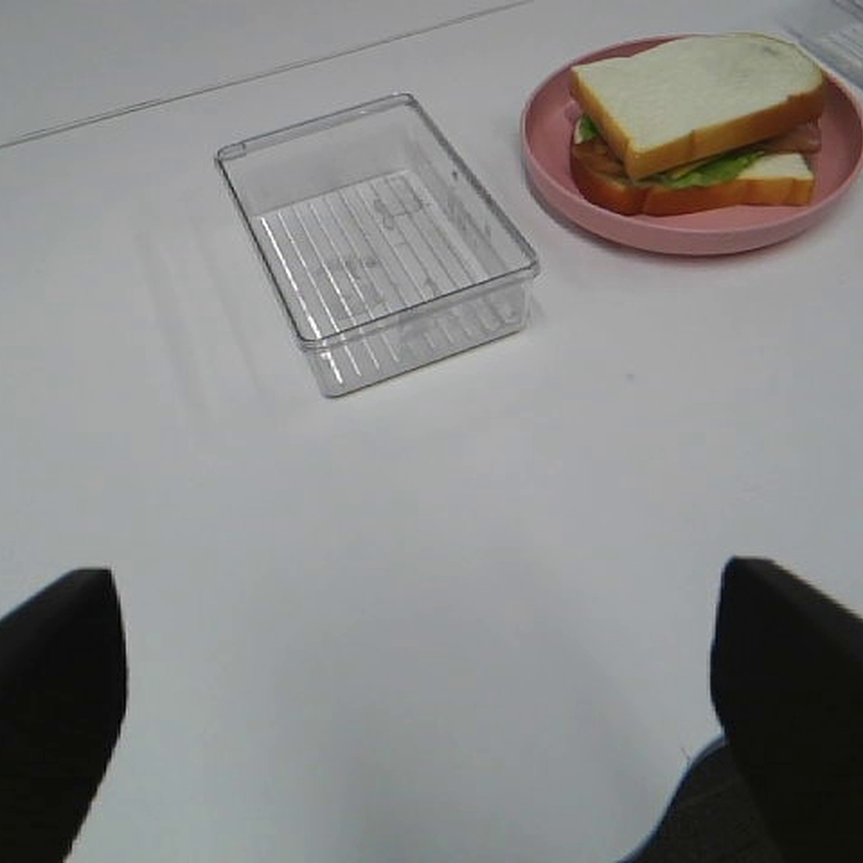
Question: How far does the TCP still need to travel forward to reach the level of the plate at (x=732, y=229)? Use cm. Reply in plain English.
Answer: The remaining forward travel before the fingers are even with the plate is 39.5 cm.

Question: To center the gripper on the plate, go left or right? Reply in plain English.
Answer: To reach the plate, the hand has to go right.

